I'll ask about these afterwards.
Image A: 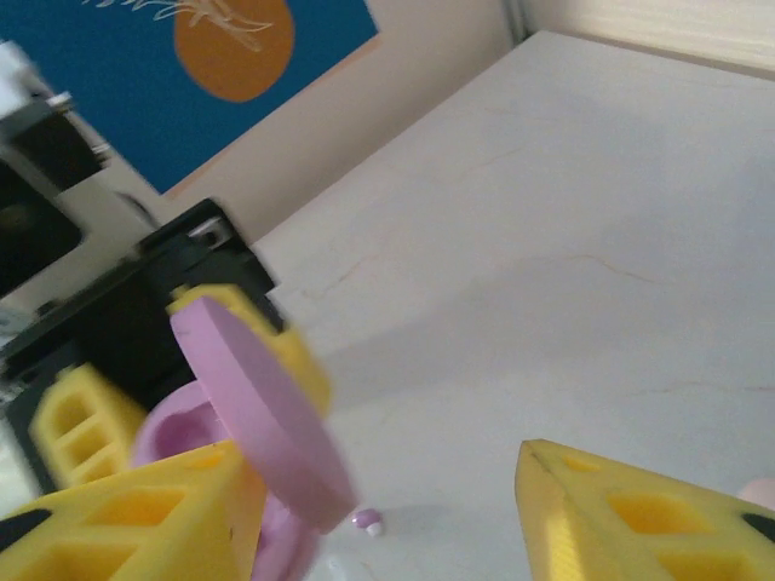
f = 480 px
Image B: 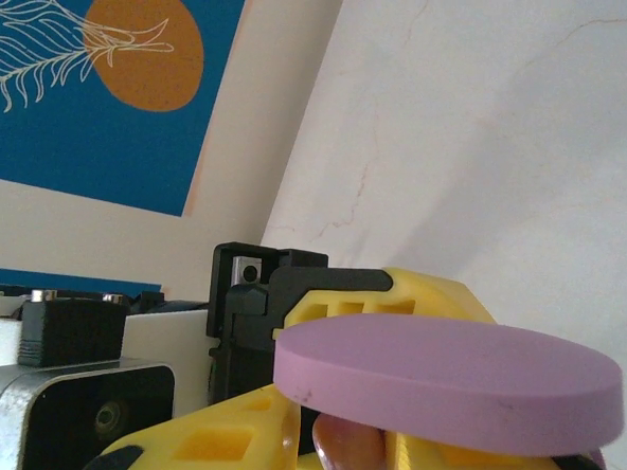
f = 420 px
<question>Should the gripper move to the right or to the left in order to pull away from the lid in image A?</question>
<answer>right</answer>
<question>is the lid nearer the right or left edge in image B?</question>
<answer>right</answer>
